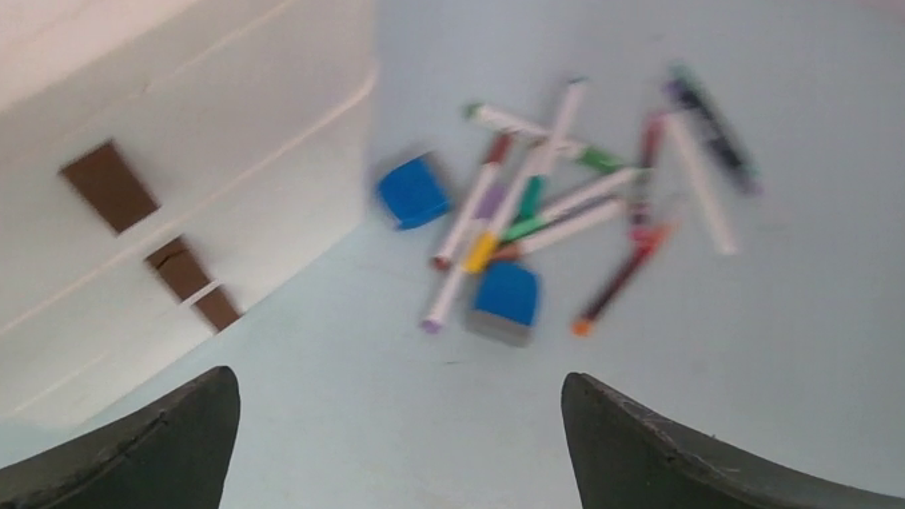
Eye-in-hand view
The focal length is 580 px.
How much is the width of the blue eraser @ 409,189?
4.1 cm.
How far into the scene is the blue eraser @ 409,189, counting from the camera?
41.1 cm.
